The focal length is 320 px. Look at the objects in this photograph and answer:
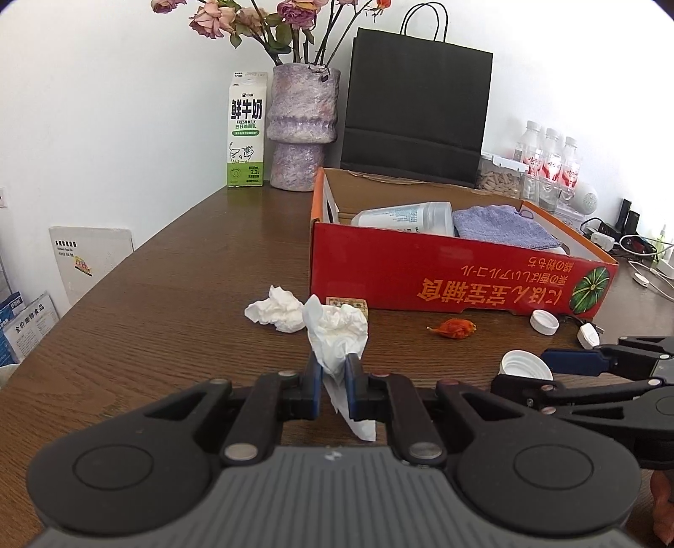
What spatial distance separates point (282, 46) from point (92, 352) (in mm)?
538

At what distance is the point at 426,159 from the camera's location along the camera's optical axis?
1.721ft

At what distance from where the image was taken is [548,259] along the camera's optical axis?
229mm

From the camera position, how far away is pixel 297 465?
5.5 centimetres

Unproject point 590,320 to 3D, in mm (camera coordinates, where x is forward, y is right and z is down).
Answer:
(269, 292, 43)

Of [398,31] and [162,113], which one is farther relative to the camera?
[162,113]

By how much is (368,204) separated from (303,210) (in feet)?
0.33

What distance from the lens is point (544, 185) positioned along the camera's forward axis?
19.50 inches

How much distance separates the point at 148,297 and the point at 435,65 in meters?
0.56

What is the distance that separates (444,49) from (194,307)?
0.57 meters

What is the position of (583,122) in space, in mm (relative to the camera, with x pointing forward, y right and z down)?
(525, 625, -401)

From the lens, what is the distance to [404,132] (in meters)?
0.51

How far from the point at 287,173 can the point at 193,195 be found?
0.949ft

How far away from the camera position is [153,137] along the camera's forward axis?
2.037 feet

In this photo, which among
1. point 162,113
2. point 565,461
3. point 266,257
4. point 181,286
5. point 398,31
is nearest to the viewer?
point 565,461

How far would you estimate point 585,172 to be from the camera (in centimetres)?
58.7

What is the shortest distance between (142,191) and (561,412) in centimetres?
89.4

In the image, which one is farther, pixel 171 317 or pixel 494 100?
pixel 494 100

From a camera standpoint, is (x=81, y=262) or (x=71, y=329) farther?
(x=81, y=262)

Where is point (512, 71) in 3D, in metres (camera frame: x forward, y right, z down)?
(0.502, 0.399, -0.472)

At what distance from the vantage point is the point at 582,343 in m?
0.22

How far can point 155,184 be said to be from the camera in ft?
2.24

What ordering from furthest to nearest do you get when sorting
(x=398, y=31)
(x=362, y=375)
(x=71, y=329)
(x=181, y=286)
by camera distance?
(x=398, y=31) > (x=181, y=286) > (x=71, y=329) > (x=362, y=375)
